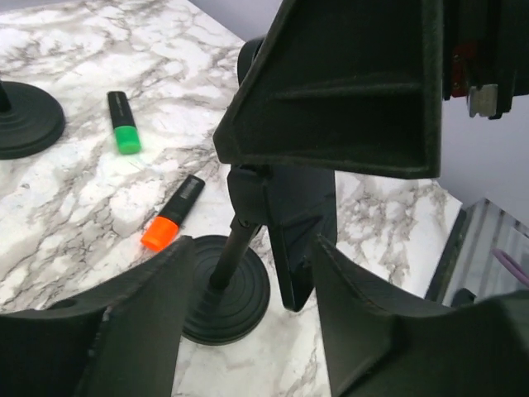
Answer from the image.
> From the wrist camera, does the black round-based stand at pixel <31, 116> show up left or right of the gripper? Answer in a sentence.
To line up with the black round-based stand at pixel <31, 116>, the gripper must shift left.
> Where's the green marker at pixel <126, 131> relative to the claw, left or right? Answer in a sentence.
Measured against the claw, the green marker at pixel <126, 131> lies left.
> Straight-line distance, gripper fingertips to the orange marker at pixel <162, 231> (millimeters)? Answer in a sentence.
The gap between the jaw tips and the orange marker at pixel <162, 231> is about 213mm.
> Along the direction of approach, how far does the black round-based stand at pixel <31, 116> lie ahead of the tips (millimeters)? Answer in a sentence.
Measured along the approach axis, the fingertips are short of the black round-based stand at pixel <31, 116> by 228mm.
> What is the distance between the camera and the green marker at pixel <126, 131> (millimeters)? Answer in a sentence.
From the viewpoint of this photo, the green marker at pixel <126, 131> is 394mm away.
